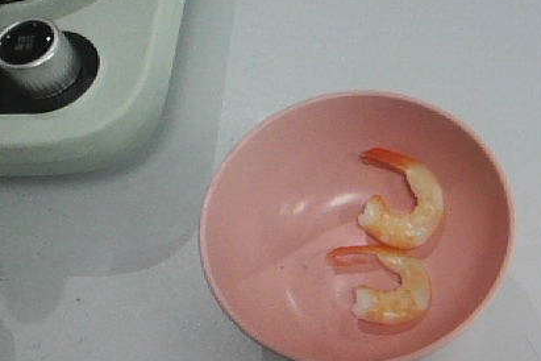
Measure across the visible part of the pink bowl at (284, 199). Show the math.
Physical span: about 13.2 cm
Opposite edges: (200, 231), (514, 231)
Span in pixels = 514 - 200 = 314 px
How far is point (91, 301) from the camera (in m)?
0.334
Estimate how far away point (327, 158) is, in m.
0.324
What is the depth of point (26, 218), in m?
0.358
